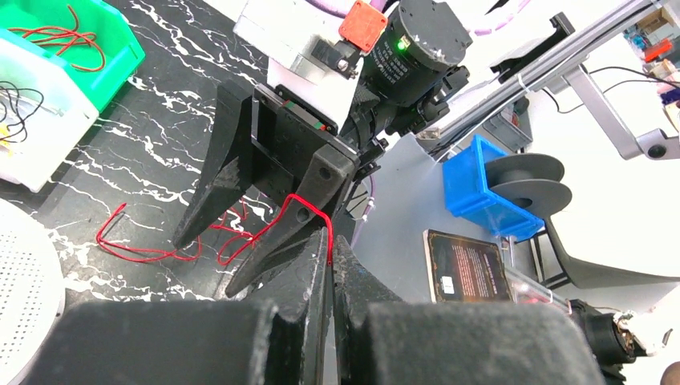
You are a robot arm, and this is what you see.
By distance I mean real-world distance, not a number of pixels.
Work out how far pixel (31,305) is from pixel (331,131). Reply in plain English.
My estimate is 30 centimetres.
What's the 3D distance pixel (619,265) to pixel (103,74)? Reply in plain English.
210 centimetres or so.
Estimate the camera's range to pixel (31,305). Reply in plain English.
It's about 29 centimetres away.
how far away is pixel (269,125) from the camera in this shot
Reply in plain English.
Around 23 centimetres.
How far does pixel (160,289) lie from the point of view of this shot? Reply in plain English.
Looks like 41 centimetres.
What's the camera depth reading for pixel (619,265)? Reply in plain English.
About 163 centimetres.
